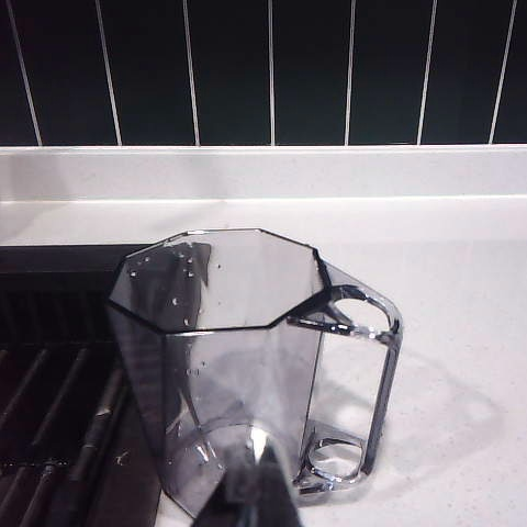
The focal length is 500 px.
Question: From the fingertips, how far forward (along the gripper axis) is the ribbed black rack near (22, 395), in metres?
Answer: About 0.191 m, forward only.

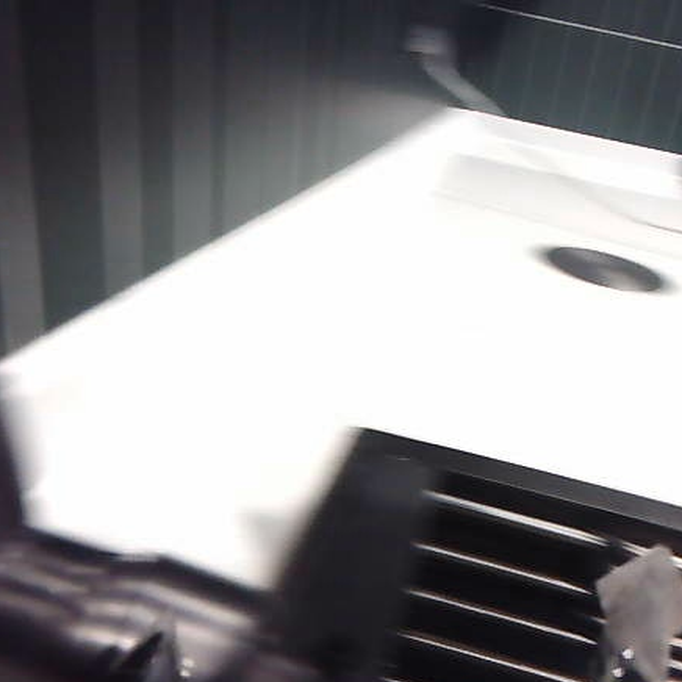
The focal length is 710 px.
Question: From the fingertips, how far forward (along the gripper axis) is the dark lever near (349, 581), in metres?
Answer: About 0.144 m, forward only.

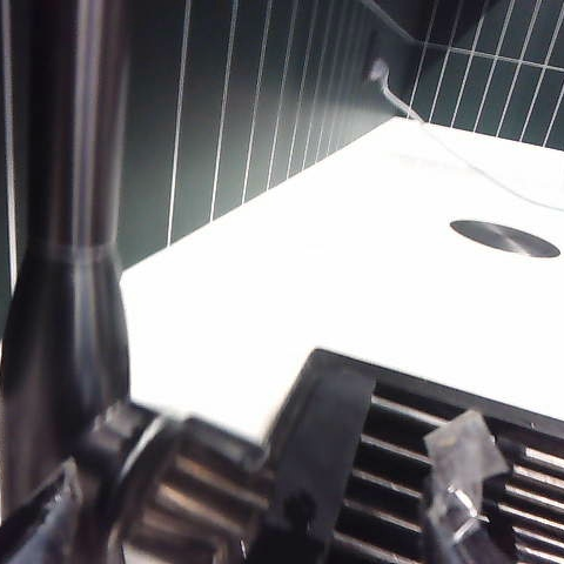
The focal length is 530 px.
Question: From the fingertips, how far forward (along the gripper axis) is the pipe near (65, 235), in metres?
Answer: About 0.071 m, forward only.

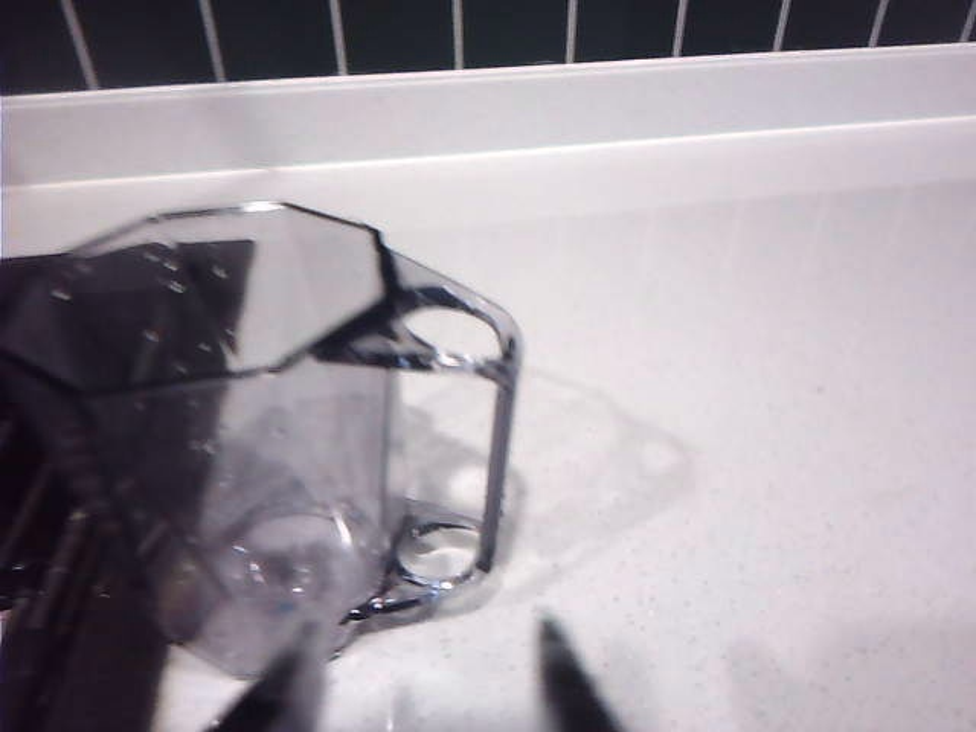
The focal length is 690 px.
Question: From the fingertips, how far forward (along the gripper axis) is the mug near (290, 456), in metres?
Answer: About 0.047 m, forward only.

